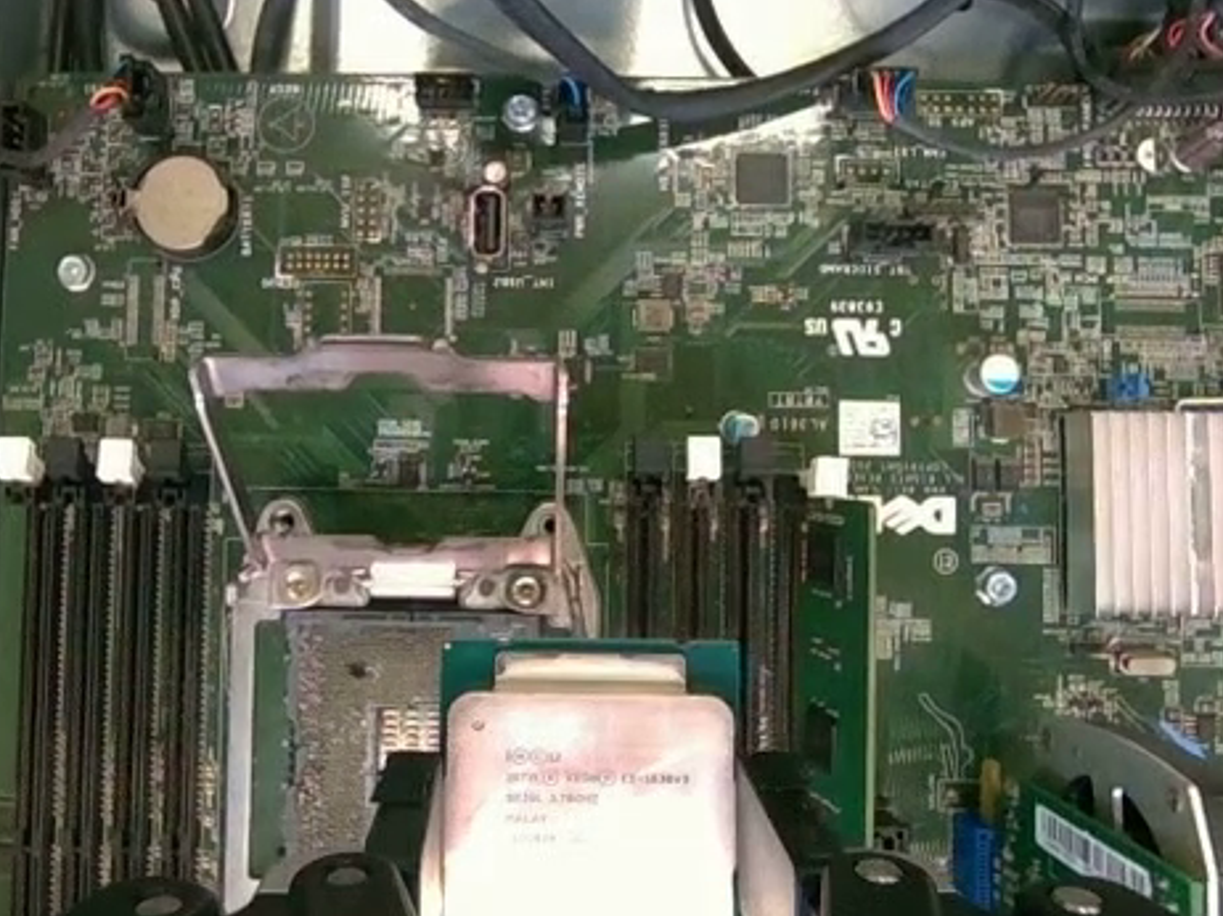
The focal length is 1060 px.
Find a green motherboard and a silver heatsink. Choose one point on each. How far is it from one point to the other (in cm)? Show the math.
Green motherboard: pixel (774, 300), depth ~ 22.2 cm
Silver heatsink: pixel (1184, 504), depth ~ 21.0 cm
Difference in the image plane ~ 9.1 cm
Depth difference = 22.2 - 21.0 = 1.2 cm
Distance = sqrt(difference in the image plane**2 + depth difference**2) = sqrt(9.1**2 + 1.2**2) = 9.2 cm
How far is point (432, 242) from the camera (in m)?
0.223
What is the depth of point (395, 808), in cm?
13.5
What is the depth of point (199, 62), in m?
0.236
